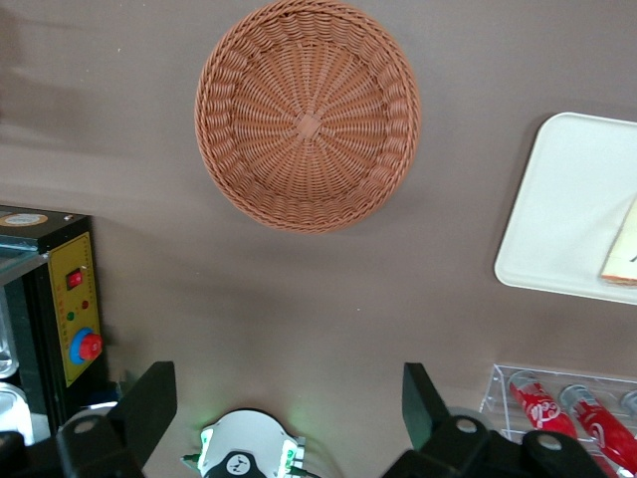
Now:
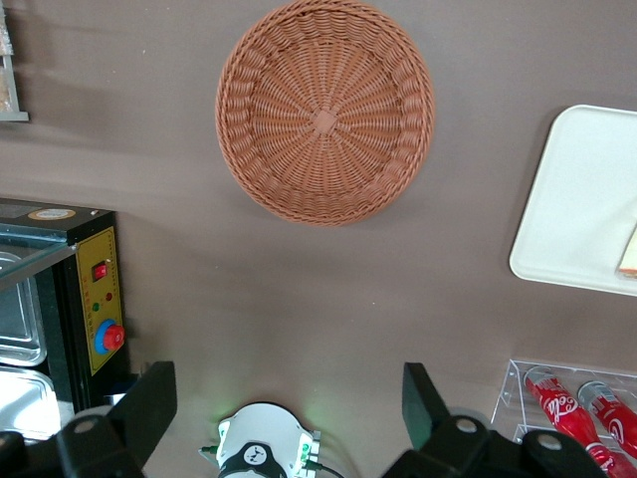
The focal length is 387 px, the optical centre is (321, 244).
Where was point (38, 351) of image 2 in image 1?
[9, 362]
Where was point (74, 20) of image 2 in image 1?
[42, 14]
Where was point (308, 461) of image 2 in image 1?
[292, 467]
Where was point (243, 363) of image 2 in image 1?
[226, 370]
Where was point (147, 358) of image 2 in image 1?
[127, 366]
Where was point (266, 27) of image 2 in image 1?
[247, 28]
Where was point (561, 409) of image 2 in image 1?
[544, 415]
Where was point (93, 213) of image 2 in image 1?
[66, 218]
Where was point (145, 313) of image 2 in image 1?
[124, 320]
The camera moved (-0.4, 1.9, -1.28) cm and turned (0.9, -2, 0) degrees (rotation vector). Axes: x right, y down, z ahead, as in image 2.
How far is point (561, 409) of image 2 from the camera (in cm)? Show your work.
Same point in image 1: (544, 415)
Lens distortion: small
Corrected for the turn = (544, 415) rotated by (-0.9, 2, 0) degrees = (564, 426)
Shift in y = 426 - 409 = 17 px
Pixels from centre = 426 - 244 = 182 px
Depth = (focal length × move down - pixels from centre × move ahead) / shift = (387 × 1.9 - 182 × (-1.28)) / 17 = (735.3 - (-232.96)) / 17 = 968.26 / 17 = 57.0 cm
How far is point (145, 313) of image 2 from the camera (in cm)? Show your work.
Same point in image 1: (124, 320)
Lens distortion: small
Corrected for the turn = (124, 320) rotated by (-0.9, 2, 0) degrees = (140, 325)
Shift in y = 325 - 313 = 12 px
Pixels from centre = 325 - 244 = 81 px
Depth = (focal length × move down - pixels from centre × move ahead) / shift = (387 × 1.9 - 81 × (-1.28)) / 12 = (735.3 - (-103.68)) / 12 = 838.98 / 12 = 69.9 cm
